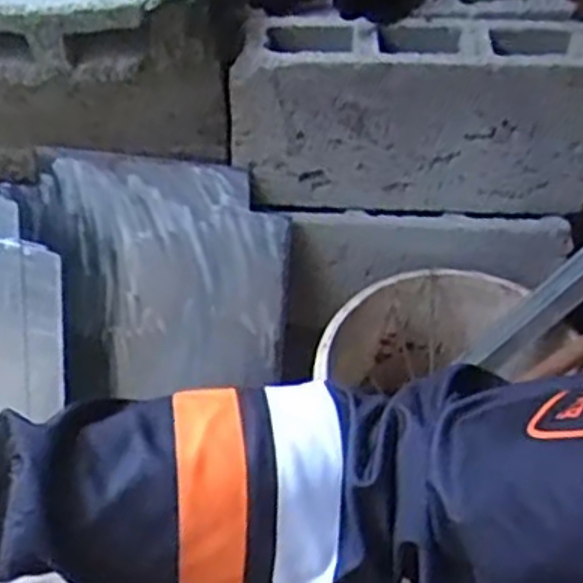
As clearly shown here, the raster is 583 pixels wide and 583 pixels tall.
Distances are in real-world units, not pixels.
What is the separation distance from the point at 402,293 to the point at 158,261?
308mm

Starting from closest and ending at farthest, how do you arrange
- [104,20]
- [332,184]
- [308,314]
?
1. [104,20]
2. [332,184]
3. [308,314]

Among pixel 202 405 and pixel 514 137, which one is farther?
pixel 514 137

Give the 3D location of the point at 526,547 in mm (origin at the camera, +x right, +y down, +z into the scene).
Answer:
(88, 97, 326)

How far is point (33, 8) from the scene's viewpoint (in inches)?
31.68

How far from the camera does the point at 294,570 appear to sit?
38.9 centimetres

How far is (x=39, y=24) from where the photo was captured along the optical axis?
0.816 metres

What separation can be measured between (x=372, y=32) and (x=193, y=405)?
2.187 ft

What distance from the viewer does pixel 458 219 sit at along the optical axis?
3.486 ft

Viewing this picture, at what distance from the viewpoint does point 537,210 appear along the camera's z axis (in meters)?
1.057

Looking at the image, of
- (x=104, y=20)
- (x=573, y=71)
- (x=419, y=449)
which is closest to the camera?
(x=419, y=449)

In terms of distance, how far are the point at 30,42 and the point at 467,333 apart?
64.6cm

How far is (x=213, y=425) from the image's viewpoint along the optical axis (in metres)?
0.379

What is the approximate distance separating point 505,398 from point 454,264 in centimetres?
72.8

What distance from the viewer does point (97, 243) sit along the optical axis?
1.074 metres

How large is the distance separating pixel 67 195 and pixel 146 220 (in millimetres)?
103

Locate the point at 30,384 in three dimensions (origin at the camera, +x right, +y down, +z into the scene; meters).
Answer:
(-0.337, 0.121, 1.101)

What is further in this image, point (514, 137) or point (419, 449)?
point (514, 137)

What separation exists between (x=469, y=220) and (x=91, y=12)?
0.507 metres

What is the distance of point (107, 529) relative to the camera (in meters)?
0.362

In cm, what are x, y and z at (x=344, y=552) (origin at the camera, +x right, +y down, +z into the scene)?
(2.4, 11.7, 38.4)

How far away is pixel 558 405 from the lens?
337mm

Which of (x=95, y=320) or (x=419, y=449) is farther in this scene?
(x=95, y=320)
